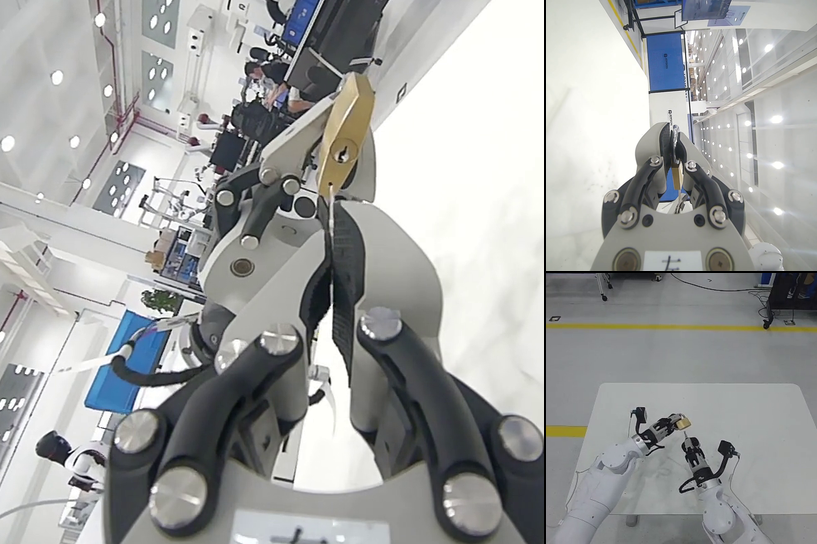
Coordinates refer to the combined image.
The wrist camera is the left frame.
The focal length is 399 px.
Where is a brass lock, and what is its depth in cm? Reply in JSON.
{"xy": [347, 132], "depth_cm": 16.0}
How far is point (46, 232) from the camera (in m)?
4.272
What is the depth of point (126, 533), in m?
0.057
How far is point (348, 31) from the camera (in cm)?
301.1
